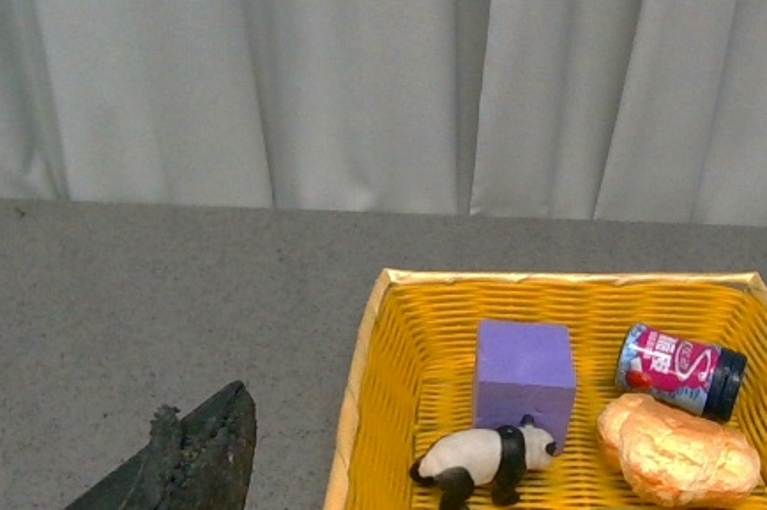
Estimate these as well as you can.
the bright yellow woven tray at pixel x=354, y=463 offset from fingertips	2.9 in left / 7.8 in down / 7.4 in forward.
